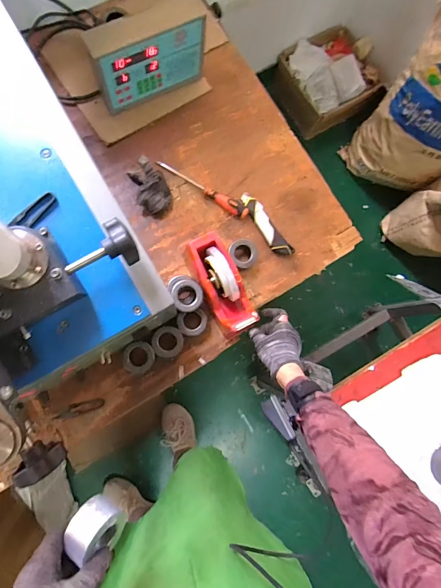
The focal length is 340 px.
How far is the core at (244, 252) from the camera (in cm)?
70.4
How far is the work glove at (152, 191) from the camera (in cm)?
69.5
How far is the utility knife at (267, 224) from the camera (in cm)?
73.5
